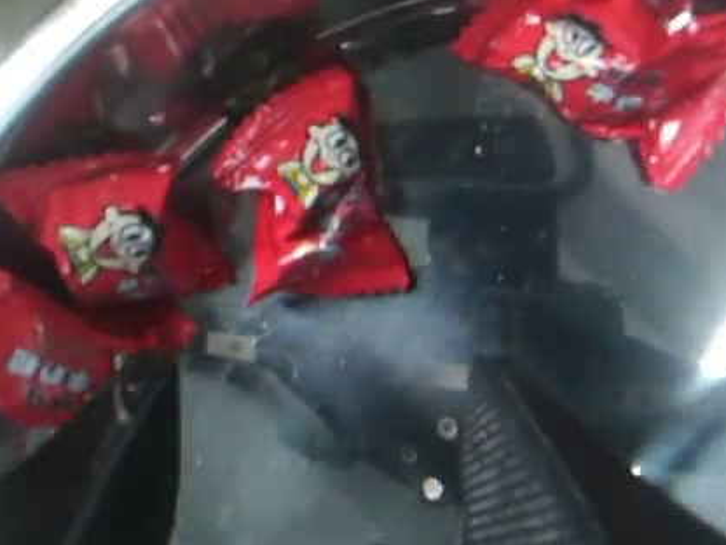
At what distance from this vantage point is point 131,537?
96 millimetres

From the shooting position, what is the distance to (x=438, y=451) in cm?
15.5

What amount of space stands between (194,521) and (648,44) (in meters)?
0.114

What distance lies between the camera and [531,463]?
0.093 metres

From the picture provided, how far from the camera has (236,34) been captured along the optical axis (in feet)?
0.439

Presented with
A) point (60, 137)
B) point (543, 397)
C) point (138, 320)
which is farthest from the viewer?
point (138, 320)

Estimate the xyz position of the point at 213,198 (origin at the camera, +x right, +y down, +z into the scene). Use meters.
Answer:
(-0.026, -0.013, 0.147)

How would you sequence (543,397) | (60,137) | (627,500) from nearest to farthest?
(627,500)
(543,397)
(60,137)

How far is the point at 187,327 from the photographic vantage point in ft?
0.514

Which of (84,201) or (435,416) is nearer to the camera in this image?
(84,201)

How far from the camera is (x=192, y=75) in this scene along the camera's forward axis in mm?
138

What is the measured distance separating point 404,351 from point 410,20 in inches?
2.26

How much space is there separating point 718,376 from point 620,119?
0.151ft

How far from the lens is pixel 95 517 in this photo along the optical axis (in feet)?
0.267

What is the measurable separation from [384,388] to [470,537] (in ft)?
0.128

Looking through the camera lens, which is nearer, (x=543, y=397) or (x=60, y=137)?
(x=543, y=397)

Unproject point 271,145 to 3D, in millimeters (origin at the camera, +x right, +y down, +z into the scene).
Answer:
(-15, -21, 139)

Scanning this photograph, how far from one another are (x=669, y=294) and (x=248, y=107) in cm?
7.7

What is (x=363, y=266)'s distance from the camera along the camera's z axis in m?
0.143

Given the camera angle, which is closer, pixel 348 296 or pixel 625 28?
pixel 625 28

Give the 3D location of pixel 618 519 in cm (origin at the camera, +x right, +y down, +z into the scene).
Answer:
(2.3, 2.2, 8.1)

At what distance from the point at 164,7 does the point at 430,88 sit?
4.8 cm

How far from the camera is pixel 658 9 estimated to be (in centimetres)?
12.9
